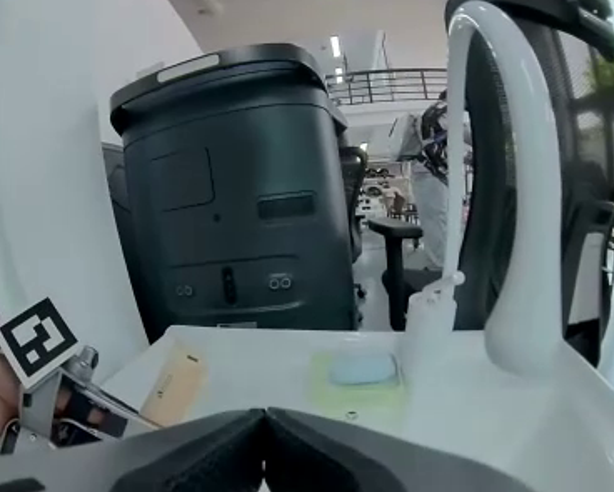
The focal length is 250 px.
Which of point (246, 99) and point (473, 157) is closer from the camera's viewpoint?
point (473, 157)

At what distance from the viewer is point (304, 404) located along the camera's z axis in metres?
0.290

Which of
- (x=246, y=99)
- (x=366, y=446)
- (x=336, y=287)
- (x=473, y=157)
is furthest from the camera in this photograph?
(x=336, y=287)

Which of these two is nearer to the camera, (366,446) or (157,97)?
(366,446)

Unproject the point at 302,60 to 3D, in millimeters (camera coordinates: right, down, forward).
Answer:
(3, -369, 458)

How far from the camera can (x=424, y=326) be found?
0.898 feet

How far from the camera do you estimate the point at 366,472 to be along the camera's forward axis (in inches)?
2.23

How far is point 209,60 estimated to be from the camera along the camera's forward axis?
0.411 metres

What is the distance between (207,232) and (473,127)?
0.527 meters

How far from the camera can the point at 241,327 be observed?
1.829 ft

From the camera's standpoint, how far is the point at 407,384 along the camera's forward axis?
278mm

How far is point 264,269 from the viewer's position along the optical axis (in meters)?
0.539

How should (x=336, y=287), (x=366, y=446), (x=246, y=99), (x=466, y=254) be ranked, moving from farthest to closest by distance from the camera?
(x=336, y=287) > (x=246, y=99) > (x=466, y=254) > (x=366, y=446)

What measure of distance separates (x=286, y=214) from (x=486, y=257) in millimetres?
383

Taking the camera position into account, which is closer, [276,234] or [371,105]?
[276,234]

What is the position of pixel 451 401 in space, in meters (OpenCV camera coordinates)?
(0.190, 0.187, 0.267)

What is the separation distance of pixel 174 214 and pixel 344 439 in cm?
56.0

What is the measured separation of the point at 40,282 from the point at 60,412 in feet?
1.032

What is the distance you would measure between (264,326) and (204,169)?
14.81 inches

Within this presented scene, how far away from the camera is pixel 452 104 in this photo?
0.215 meters

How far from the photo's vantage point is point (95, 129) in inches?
16.44

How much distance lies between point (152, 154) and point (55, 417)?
54.3cm

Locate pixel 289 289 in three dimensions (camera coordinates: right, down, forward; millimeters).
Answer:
(-37, 95, 549)
